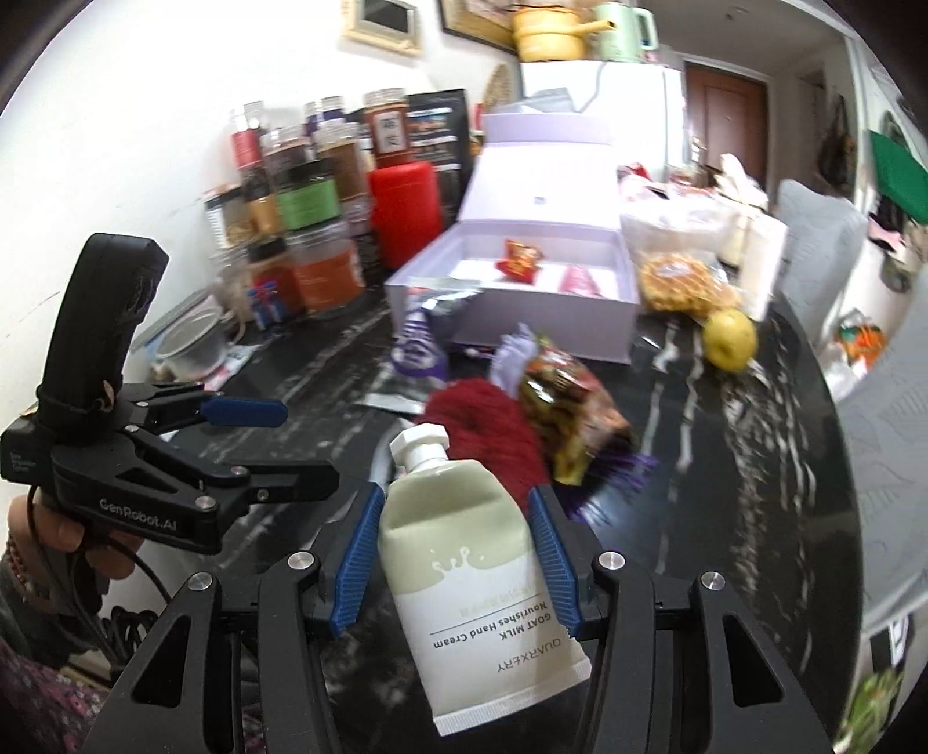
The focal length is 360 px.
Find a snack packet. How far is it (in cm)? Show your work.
Position in the image: (568, 406)
Endpoints: (532, 360), (594, 456)
Size in the image = √((594 − 532)² + (456 − 360)²) = 114 px
Real size ≈ 6.3 cm
Distance = focal length × real size / size in the image = 360 × 6.3 / 114 = 19.9 cm
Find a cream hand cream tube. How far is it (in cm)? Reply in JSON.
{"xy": [491, 648], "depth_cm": 8.5}
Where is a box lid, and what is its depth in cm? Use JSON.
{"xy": [543, 166], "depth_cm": 46.2}
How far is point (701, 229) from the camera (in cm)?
31.3
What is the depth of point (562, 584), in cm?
7.6
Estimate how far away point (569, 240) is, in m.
0.426
